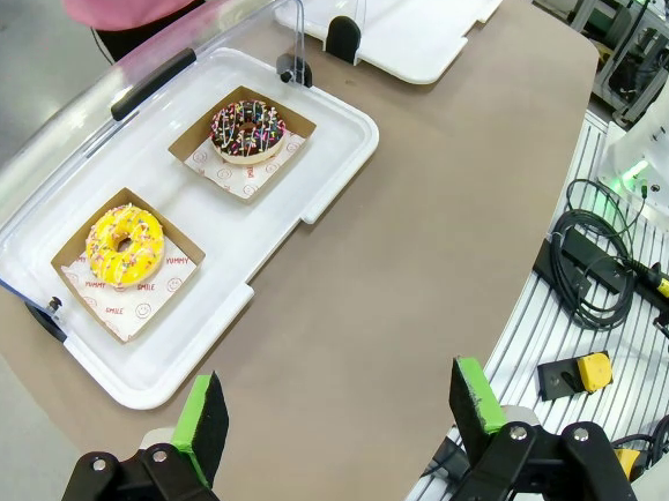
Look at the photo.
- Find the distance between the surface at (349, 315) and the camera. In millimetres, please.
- approximately 451 mm
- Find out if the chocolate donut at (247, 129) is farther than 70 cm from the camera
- no
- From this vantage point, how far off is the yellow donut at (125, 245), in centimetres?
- approximately 42.6 cm
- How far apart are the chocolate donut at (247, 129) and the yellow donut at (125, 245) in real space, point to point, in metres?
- approximately 0.201 m
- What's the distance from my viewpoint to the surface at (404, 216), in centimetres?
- approximately 51.0 cm
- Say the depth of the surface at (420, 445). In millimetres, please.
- approximately 399 mm
